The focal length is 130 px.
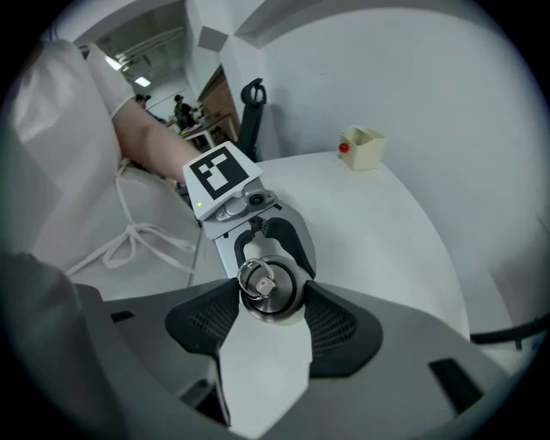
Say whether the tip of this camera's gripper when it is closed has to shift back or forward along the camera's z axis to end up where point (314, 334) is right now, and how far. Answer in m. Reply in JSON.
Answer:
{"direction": "back", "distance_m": 0.030}

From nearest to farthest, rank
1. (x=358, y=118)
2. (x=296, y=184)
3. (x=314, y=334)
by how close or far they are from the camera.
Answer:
(x=314, y=334), (x=296, y=184), (x=358, y=118)

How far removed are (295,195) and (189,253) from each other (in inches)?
12.15

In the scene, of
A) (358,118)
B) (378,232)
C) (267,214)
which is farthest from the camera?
(358,118)

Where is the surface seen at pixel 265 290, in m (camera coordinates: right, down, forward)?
(-0.007, 0.052, 0.085)

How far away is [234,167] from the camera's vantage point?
137mm

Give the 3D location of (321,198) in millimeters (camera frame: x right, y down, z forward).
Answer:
(121, -48, 326)

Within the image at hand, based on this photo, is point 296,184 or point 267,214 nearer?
point 267,214

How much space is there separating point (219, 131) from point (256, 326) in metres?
3.48

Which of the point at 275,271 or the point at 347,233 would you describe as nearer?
the point at 275,271

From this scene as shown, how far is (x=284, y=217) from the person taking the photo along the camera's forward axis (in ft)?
0.55

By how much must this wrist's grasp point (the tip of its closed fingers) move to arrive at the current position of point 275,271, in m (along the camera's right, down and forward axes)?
(0.007, -0.012, -0.013)

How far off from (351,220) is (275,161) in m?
0.35

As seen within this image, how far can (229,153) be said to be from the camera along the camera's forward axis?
136 millimetres

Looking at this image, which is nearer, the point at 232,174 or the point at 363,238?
the point at 232,174

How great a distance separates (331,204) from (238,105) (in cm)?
142.3

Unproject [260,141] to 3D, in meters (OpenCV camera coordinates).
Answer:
(-0.141, -0.738, 1.151)

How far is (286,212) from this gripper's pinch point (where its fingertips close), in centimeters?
9.0

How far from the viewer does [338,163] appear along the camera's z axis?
0.41 metres

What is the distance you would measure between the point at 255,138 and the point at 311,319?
2.786ft

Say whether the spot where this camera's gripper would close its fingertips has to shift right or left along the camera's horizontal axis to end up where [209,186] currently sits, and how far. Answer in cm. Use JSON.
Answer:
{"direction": "left", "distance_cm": 6.4}

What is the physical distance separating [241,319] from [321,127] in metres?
0.95

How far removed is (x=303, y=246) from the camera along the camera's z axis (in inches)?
6.26

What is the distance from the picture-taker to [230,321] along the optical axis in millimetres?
80

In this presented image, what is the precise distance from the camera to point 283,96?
0.78 m

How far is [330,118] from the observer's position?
0.59 m

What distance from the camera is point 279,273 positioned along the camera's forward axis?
0.09 m
